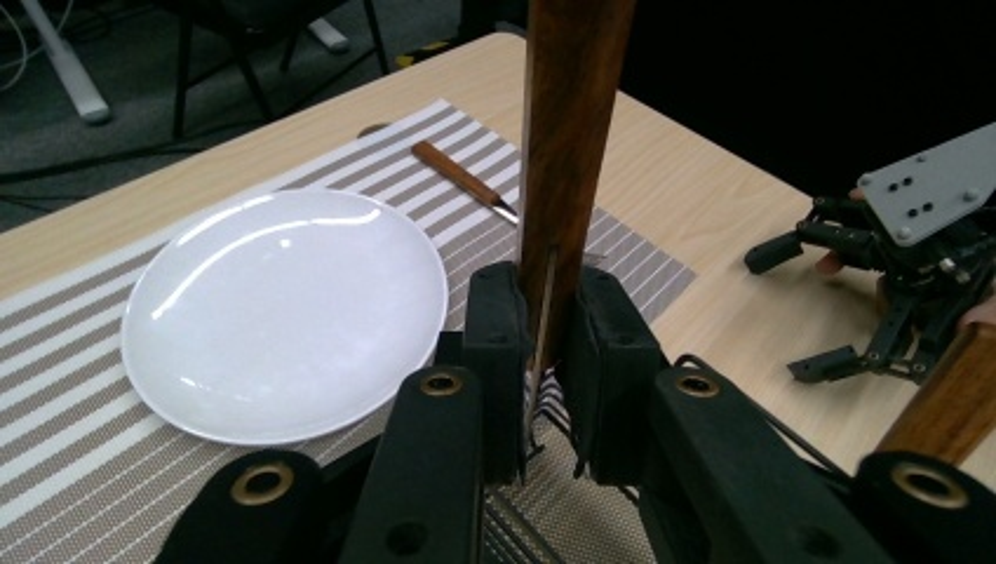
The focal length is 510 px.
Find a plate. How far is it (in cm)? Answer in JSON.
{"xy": [283, 311], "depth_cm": 33.9}
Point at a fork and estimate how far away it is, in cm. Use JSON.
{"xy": [463, 182], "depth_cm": 42.7}
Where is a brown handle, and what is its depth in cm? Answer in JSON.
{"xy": [569, 130], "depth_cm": 6.9}
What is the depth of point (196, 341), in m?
0.32
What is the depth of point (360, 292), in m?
0.35
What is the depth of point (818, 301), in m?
0.39
